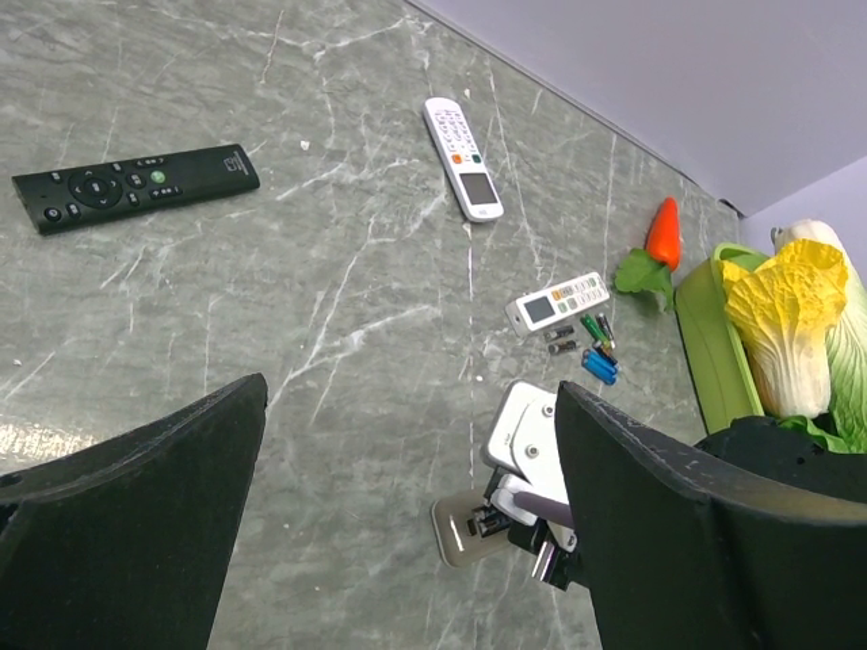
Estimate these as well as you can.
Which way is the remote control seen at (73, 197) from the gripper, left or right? Left
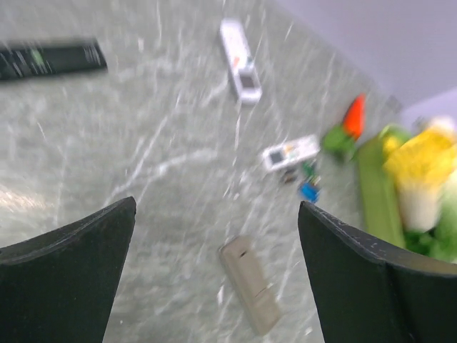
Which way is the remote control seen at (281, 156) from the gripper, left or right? Right
